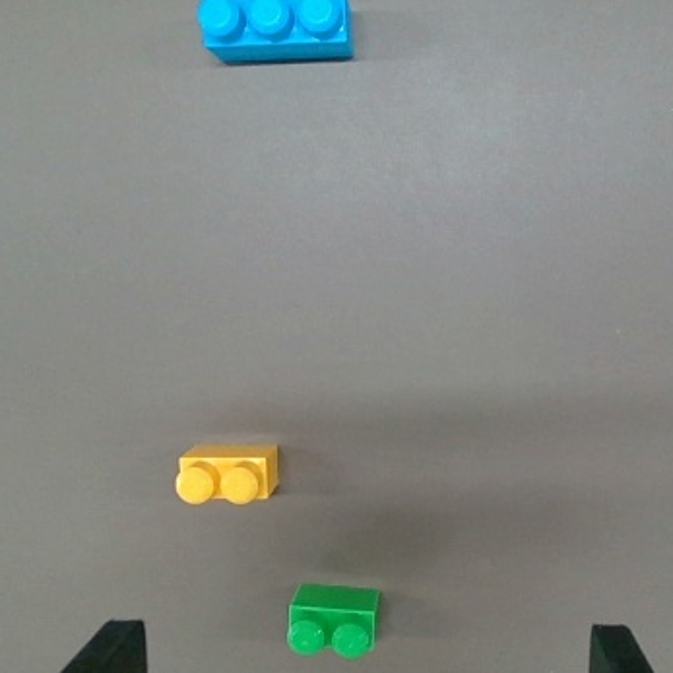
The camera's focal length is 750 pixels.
Prompt: If the arms must not cross, with one working from the image's left and the other from its right, which object goes to the left arm, the yellow block at (229, 472) or the green two-stud brick at (334, 621)?
a) the yellow block b) the green two-stud brick
Response: a)

Prompt: If the camera photo were rotated 360 degrees, which side of the yellow block at (229, 472) would the green two-stud brick at (334, 621) appear on: left or right?
a) left b) right
Response: b)

Prompt: If the picture loses rows of pixels from its top, does the blue three-stud brick at (278, 24) outlast the yellow block at (229, 472)?
a) no b) yes
Response: a)

